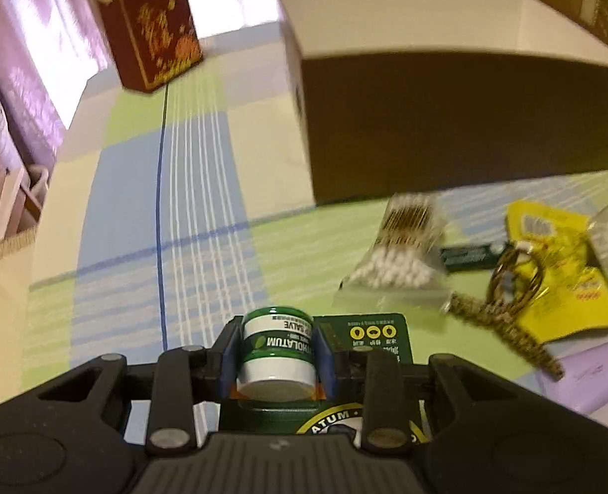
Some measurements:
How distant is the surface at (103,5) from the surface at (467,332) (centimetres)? 49.5 cm.
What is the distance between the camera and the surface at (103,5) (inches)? 12.9 in.
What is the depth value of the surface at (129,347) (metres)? 0.218 m.
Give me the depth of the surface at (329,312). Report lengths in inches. 8.9 in.
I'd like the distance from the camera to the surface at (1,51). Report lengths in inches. 35.6 in.
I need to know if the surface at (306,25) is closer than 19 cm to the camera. Nope.
